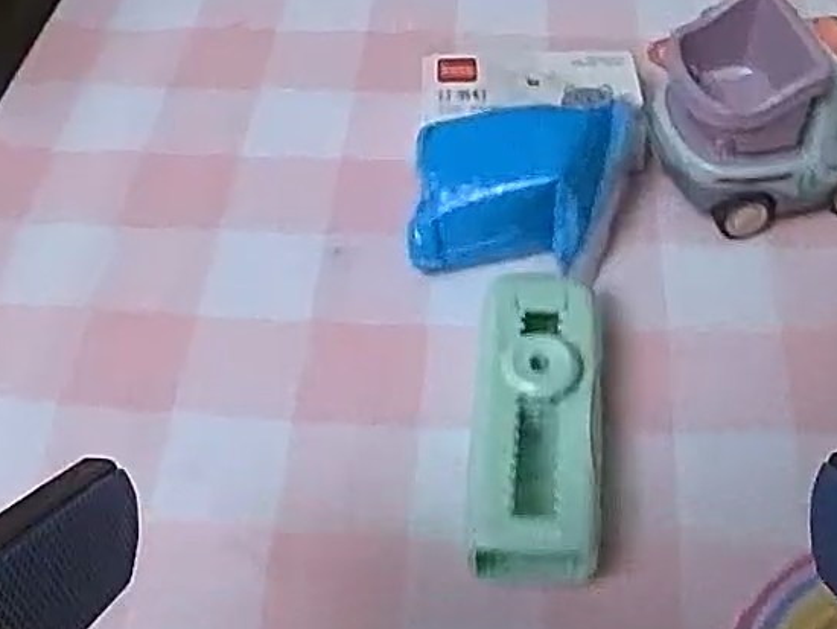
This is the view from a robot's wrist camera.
<question>To reach the pink checked cloth located at (160, 268), which way would the green clip need to slide across the image, right or left? Answer in JSON.</question>
<answer>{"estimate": "left"}</answer>
<question>Is the 0.45 inches finger gap wide enough to fit the green clip? Answer in JSON.</question>
<answer>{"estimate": false}</answer>
<question>As the frame is displayed, does the pink checked cloth located at (160, 268) sit down or up from the green clip? Answer in JSON.</question>
<answer>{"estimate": "up"}</answer>
